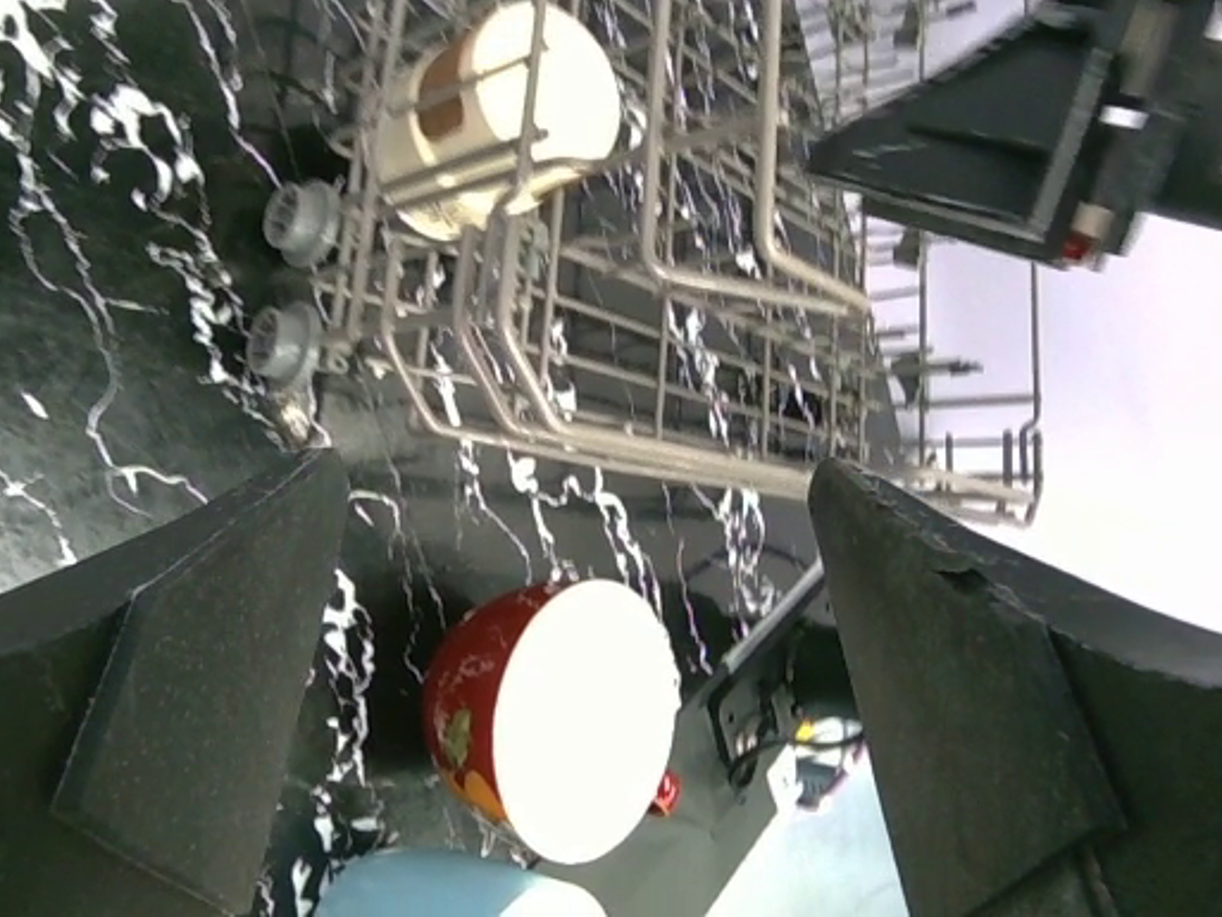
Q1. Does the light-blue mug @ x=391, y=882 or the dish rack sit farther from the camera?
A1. the dish rack

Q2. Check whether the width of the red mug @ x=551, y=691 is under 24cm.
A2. yes

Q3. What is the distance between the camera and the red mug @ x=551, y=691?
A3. about 37.2cm

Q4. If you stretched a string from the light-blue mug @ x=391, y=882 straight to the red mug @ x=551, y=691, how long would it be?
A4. about 9.3cm

